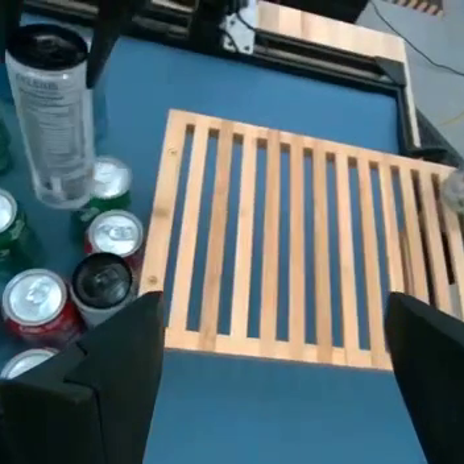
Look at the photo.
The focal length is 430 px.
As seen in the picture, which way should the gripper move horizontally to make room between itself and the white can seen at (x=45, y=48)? right
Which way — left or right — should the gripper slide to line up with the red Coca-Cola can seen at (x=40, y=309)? left
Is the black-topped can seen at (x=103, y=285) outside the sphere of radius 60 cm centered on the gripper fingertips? No
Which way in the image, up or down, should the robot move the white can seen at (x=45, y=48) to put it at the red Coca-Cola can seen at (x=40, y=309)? down
